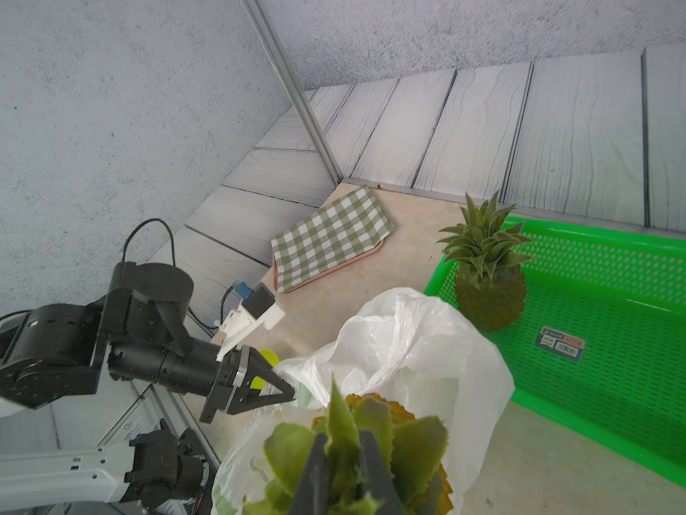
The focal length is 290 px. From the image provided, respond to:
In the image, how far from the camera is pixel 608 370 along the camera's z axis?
0.371 meters

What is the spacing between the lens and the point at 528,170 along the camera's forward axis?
1.813ft

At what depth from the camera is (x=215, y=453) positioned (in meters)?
0.543

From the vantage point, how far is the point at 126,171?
587 millimetres

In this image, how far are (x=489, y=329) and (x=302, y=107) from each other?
0.671 m

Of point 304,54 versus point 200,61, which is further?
point 304,54

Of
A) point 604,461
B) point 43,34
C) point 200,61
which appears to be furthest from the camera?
point 200,61

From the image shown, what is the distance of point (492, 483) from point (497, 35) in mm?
594

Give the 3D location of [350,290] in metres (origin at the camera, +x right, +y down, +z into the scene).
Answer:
(0.017, 0.071, 0.637)

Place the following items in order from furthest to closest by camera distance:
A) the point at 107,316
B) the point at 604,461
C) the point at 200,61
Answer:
the point at 200,61 → the point at 604,461 → the point at 107,316

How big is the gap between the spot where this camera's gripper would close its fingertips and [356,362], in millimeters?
204

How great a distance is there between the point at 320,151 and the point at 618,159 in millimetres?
665

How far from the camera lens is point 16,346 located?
260 mm

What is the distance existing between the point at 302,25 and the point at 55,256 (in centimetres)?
65.0

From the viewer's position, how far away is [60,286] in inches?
21.95

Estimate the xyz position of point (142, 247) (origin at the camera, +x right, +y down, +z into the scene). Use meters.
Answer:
(-0.435, -0.018, 0.634)

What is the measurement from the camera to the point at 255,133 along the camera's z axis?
29.41 inches

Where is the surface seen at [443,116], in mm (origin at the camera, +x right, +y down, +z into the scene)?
(203, -262, 591)

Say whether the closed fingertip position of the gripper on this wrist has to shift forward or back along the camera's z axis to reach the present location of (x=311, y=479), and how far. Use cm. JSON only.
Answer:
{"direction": "back", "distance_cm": 2.3}

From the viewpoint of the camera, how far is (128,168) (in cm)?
58.9

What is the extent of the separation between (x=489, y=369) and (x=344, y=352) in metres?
0.136

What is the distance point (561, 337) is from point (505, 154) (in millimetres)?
327

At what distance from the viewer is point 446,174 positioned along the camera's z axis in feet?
2.230

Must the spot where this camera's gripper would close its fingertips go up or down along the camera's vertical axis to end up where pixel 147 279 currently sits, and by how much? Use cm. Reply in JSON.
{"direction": "up", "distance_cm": 3.5}

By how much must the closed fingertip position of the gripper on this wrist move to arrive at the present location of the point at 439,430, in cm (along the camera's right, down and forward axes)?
(3.1, -0.2, 0.2)

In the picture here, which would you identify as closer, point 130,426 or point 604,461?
point 604,461

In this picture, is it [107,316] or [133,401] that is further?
[133,401]
